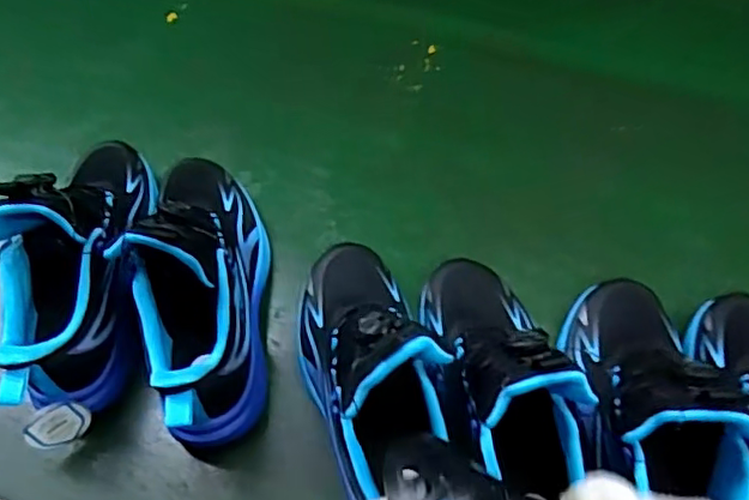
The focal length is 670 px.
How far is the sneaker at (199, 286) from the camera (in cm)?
52.2
